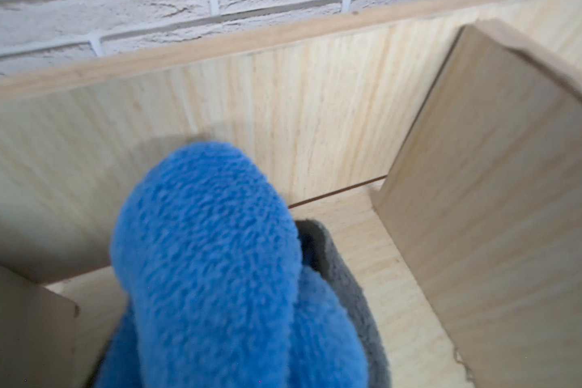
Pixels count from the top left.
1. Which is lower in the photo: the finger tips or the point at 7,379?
the point at 7,379
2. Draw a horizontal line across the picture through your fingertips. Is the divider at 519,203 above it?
yes
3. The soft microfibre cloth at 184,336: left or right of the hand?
left
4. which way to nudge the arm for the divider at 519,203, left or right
right
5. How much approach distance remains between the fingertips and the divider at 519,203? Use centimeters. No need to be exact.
1 centimeter
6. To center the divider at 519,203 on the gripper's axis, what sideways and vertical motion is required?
81 mm to the right, then 37 mm up
